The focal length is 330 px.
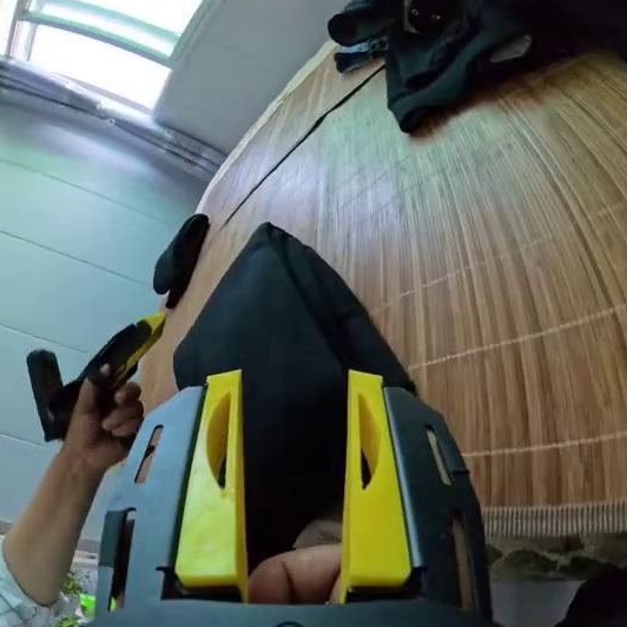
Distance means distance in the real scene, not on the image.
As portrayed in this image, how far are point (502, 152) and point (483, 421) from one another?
0.260 meters

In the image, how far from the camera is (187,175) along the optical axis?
106.59 inches

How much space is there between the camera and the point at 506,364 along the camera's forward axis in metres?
0.197

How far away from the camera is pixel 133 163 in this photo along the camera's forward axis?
239.9 cm

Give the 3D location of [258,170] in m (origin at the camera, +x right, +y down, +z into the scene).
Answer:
(-0.173, -0.477, 1.049)

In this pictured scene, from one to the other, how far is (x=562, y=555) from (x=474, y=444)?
0.310 ft

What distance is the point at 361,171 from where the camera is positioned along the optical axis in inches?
19.43

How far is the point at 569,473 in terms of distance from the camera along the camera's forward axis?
0.439 feet

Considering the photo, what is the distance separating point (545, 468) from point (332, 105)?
0.832m

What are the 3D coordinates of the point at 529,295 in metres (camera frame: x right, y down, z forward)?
(0.152, -0.020, 0.207)

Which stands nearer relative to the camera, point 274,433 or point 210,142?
point 274,433

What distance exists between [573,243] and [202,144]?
2855 millimetres

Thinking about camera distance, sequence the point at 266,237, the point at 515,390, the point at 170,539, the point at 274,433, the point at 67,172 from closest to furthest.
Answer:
the point at 170,539 → the point at 515,390 → the point at 274,433 → the point at 266,237 → the point at 67,172

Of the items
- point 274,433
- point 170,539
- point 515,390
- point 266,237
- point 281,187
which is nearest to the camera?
point 170,539

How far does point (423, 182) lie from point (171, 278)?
110.9 centimetres

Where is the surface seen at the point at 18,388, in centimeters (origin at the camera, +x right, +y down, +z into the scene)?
(-165.9, 31.7, 136.3)

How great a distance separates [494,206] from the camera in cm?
26.7

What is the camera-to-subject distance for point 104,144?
2.267 metres

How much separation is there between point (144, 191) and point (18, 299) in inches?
50.40

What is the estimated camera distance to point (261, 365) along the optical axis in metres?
0.297

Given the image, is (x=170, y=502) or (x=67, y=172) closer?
(x=170, y=502)

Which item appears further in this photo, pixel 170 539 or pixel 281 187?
pixel 281 187

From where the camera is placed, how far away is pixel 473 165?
12.24 inches
